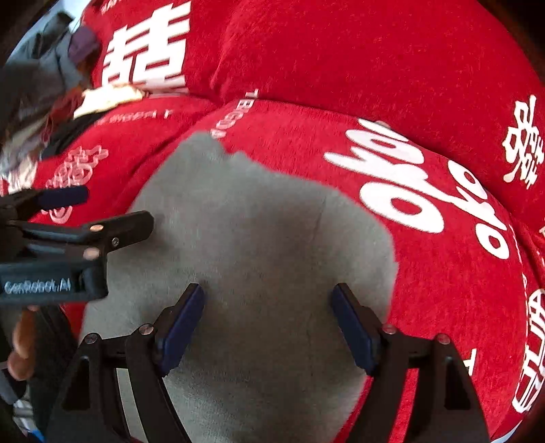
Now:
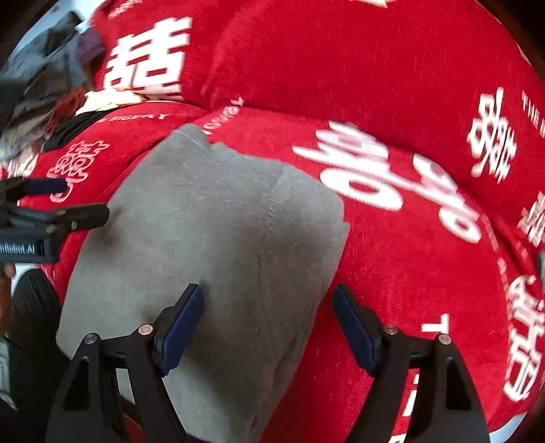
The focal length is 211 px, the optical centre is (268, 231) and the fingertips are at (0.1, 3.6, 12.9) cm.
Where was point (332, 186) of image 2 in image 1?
[374, 205]
